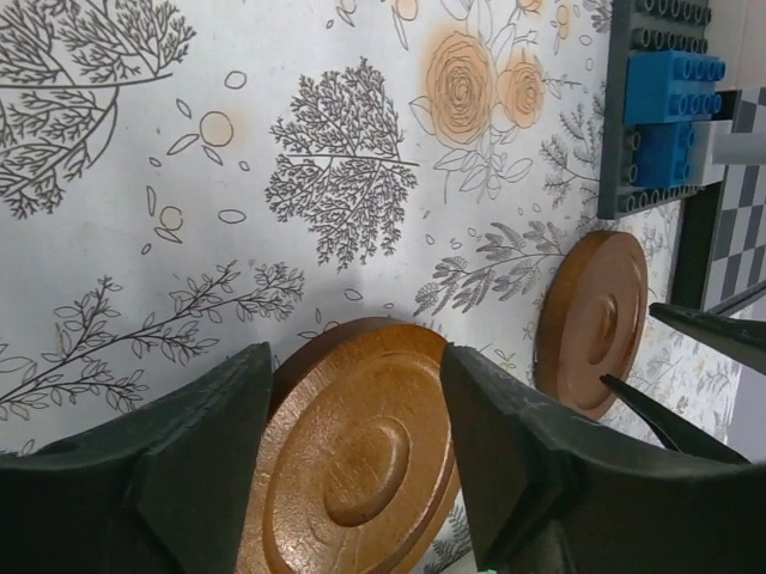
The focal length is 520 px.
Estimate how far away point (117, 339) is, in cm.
12.5
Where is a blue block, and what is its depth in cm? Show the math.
Position in the image: (672, 95)
Opposite edges: (675, 50), (675, 121)
Apparent size = 121 − 50 = 71 px
Real size ≈ 3.1 cm
Distance = focal length × real size ÷ apparent size = 520 × 3.1 ÷ 71 = 22.7 cm
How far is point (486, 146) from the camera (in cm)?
20.3
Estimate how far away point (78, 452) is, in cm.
7.0
